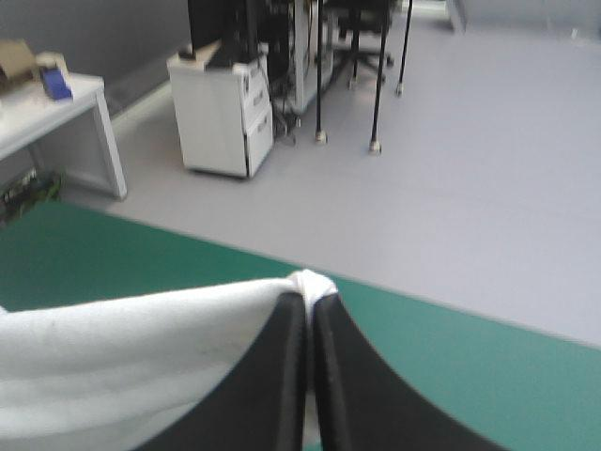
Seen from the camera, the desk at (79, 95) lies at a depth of 2.1 metres.
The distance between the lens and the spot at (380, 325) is 0.8 metres.
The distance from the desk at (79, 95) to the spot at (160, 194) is 0.7 metres.
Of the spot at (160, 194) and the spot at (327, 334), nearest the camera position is the spot at (327, 334).
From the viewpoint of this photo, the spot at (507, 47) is 4.6 metres away.
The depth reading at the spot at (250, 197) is 2.5 metres.
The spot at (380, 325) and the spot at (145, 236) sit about 0.5 metres from each other.
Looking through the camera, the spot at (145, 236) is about 0.9 metres away.
